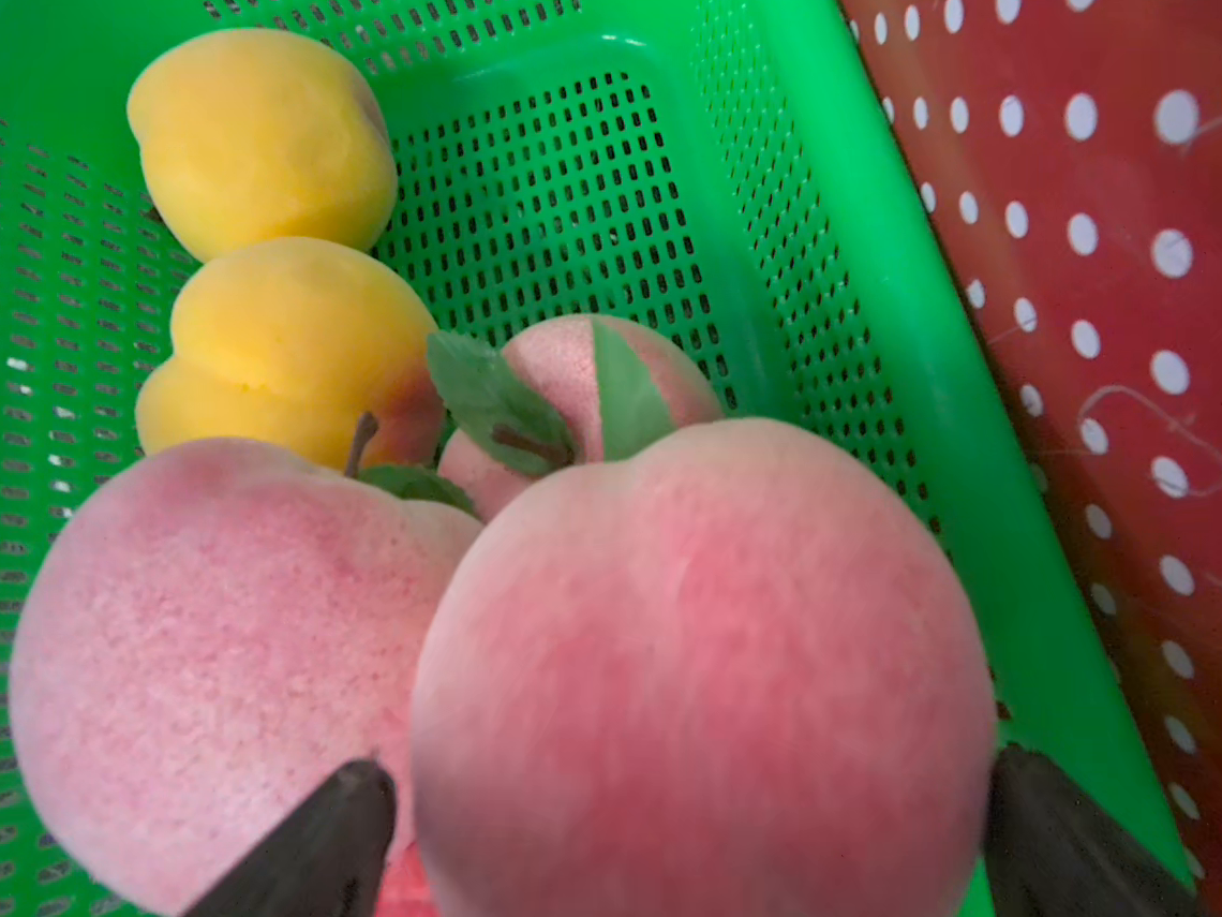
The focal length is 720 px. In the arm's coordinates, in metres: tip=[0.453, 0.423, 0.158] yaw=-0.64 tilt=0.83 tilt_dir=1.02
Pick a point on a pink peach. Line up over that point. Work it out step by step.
Pink peach: at (693, 636)
Going straight down, the gripper lands at: (695, 792)
Gap right in the picture ≈ 0.002 m
Gap up in the picture ≈ 0.018 m
Picture right, in the arm's axes = (cos(yaw), sin(yaw)) = (cos(-0.64), sin(-0.64)) = (0.802, -0.597)
Picture up, in the arm's axes = (-sin(yaw), cos(yaw)) = (0.597, 0.802)
Move = gap right × picture right + gap up × picture up = 0.002 × (0.802, -0.597) + 0.018 × (0.597, 0.802) = (0.012, 0.013) m
New position = tip + move = (0.453, 0.423) + (0.012, 0.013) = (0.465, 0.436) m
Distance to move = √(0.012² + 0.013²) = 0.018 m
Lined up already (within 0.02 m)? 0.018 < 0.02, so yes
